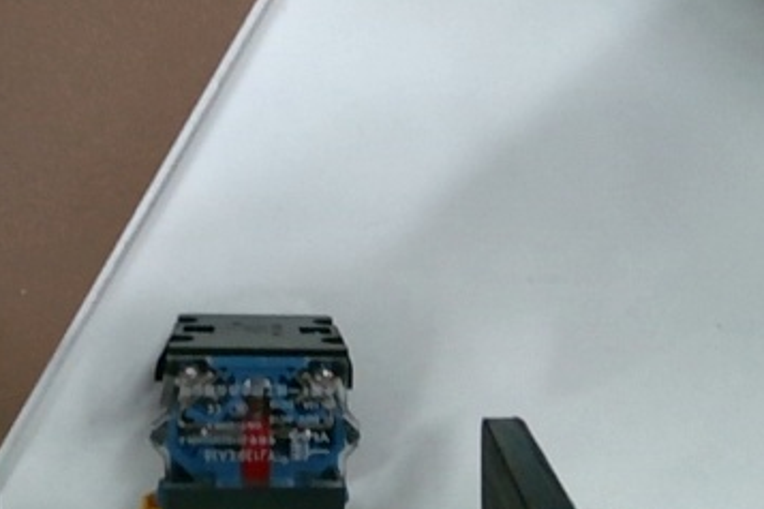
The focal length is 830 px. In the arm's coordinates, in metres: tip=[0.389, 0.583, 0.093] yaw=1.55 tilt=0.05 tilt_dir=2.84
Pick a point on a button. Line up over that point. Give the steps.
Button: pixel (251, 441)
Where the gripper would land: (238, 420)
Gap right in the image ≈ 0.003 m
Gap up in the image ≈ -0.005 m
Image right, in the arm's axes = (cos(yaw), sin(yaw)) = (cos(1.55), sin(1.55)) = (0.021, 1.000)
Image up, in the arm's axes = (-sin(yaw), cos(yaw)) = (-1.000, 0.021)
Move = gap right * image right + gap up * image up = 0.003 * (0.021, 1.000) + (-0.005) * (-1.000, 0.021) = (0.005, 0.003) m
Goal = tip + move = (0.389, 0.583) + (0.005, 0.003) = (0.394, 0.586) m
Length of the move = sqrt(0.005^2 + 0.003^2) = 0.006 m
Lined up to begin with (within 0.02 m)? 0.006 < 0.02, so yes
